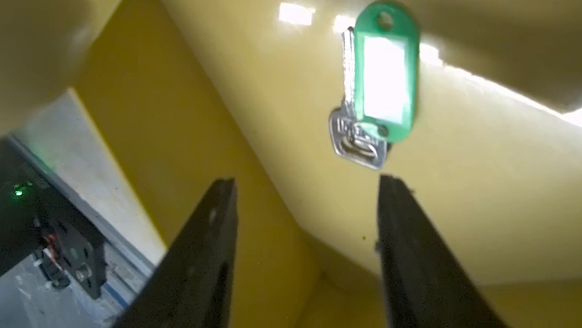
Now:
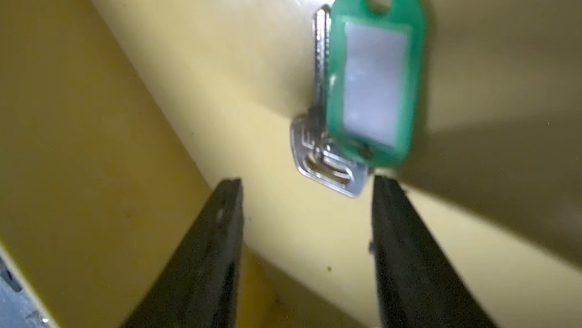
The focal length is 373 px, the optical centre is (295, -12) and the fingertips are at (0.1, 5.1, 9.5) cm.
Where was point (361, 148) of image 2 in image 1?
[380, 129]
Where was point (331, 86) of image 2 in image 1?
[356, 85]
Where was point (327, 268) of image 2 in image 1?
[362, 237]
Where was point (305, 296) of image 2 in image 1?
[346, 266]
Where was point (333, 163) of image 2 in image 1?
[362, 143]
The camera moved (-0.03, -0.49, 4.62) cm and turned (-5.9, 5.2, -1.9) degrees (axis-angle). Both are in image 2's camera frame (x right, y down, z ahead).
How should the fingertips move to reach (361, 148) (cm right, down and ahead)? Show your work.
In image 1: (380, 129)
Lens distortion: small
Corrected for the turn = (380, 129) rotated by (5.9, -5.2, 1.9) degrees = (339, 87)
Disparity in y = 87 - 148 = -61 px
Pixels from centre = 87 - (-12) = 99 px
Depth = (focal length · move down - pixels from centre · move ahead) / disparity = (373 · (-0.49) - 99 · 4.62) / (-61) = (-182.77 - 457.38) / (-61) = -640.15 / (-61) = 10.5 cm
Right of the camera ≈ 1.9 cm
Down from the camera ≈ 4.2 cm
From the fingertips = (right, down, depth) - fingertips = (1.9, 4.2, 10.5) - (0.1, 5.1, 9.5) = (1.8, -0.9, 1.0) cm
Between the fingers? maybe
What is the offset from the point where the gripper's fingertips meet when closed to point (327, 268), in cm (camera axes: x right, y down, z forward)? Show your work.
In image 1: (362, 237)
Lens distortion: small
Corrected for the turn = (362, 237) rotated by (5.9, -5.2, 1.9) degrees = (318, 184)
Disparity in y = 184 - 268 = -84 px
Pixels from centre = 184 - (-12) = 196 px
Depth = (focal length · move down - pixels from centre · move ahead) / disparity = (373 · (-0.49) - 196 · 4.62) / (-84) = (-182.77 - 905.52) / (-84) = -1088.29 / (-84) = 13.0 cm
Right of the camera ≈ 1.1 cm
Down from the camera ≈ 9.1 cm
From the fingertips = (right, down, depth) - fingertips = (1.1, 9.1, 13.0) - (0.1, 5.1, 9.5) = (1.0, 4.0, 3.5) cm
Between the fingers? no
